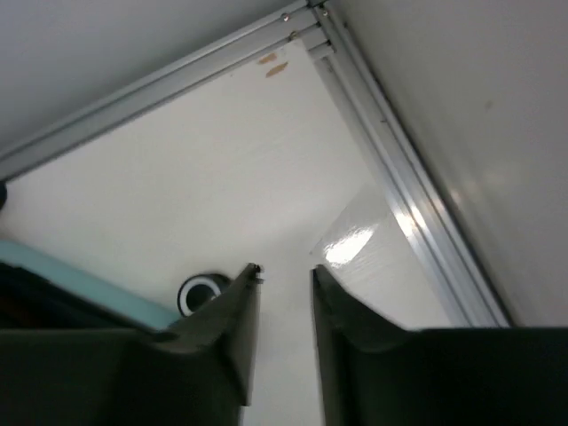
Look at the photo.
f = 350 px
Prompt: Check: the point at (335, 154) nearer than 60 centimetres to camera?
Response: yes

Prompt: Of the point at (499, 133) and the point at (266, 148), which sits deeper in the scene? Answer in a sentence.
Response: Depth comparison of the point at (499, 133) and the point at (266, 148): the farther is the point at (266, 148).

Prompt: Between the point at (282, 406) and the point at (266, 148), how far is it? Answer in a sentence.
Response: The 3D distance between the point at (266, 148) and the point at (282, 406) comes to 31.1 centimetres.

Prompt: Tell me how far into the scene the point at (282, 406) sits, measured from the camera. Answer in a sentence.
Response: The camera's distance to the point at (282, 406) comes out to 40.0 centimetres.

Prompt: How far does the point at (382, 80) lie from the point of view of this shot? Answer in a sentence.
Response: From the viewpoint of this photo, the point at (382, 80) is 43.3 centimetres away.

Prompt: What distance separates the point at (178, 246) from the camera? Answer in a sentence.
Response: By my estimate, the point at (178, 246) is 43.4 centimetres from the camera.

